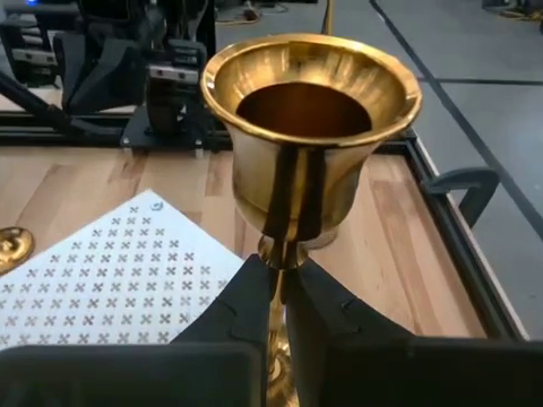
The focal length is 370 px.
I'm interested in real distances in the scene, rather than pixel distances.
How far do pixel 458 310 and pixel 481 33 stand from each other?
3875mm

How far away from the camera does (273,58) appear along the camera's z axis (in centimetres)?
9.5

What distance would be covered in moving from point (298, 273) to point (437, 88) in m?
2.921

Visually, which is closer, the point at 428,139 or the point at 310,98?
the point at 310,98

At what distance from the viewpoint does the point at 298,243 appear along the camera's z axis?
9.4 centimetres

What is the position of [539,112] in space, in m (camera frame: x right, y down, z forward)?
(1.691, -0.578, 2.478)

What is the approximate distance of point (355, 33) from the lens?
3.331 metres

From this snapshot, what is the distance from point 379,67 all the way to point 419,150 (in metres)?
0.506

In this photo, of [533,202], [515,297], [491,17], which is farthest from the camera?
[491,17]

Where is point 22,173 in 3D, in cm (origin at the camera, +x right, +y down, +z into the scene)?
(-35.7, -4.3, 49.3)

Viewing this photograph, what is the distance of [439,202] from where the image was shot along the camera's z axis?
1.591 feet

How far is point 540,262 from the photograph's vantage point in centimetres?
157.5

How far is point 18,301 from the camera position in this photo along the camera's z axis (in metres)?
0.213

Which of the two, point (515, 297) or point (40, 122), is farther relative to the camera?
point (515, 297)

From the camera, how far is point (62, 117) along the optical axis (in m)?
0.515

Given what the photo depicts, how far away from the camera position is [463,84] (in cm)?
271.7

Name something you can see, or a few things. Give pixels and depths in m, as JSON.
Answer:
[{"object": "cup", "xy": [311, 124], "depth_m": 0.100}]

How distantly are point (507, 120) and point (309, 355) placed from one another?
2.777m
